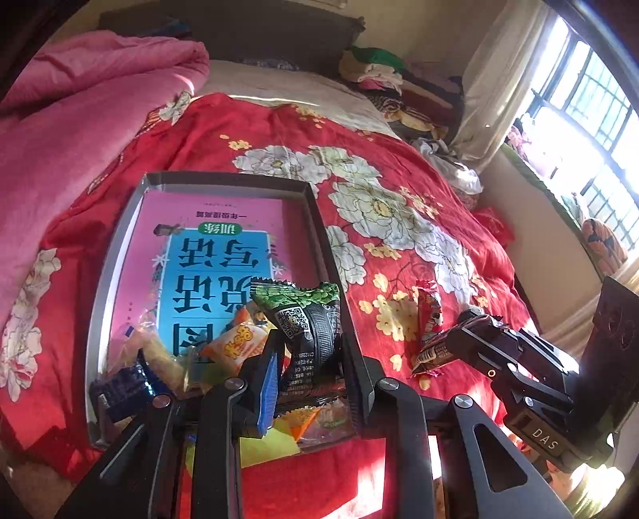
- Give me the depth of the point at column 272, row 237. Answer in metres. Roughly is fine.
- Close to 0.28 metres.
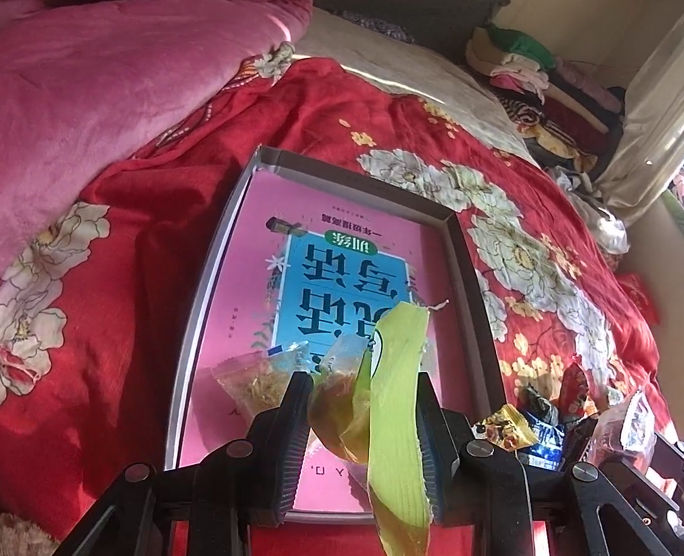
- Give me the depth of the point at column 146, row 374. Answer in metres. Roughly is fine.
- Close to 0.19 metres.
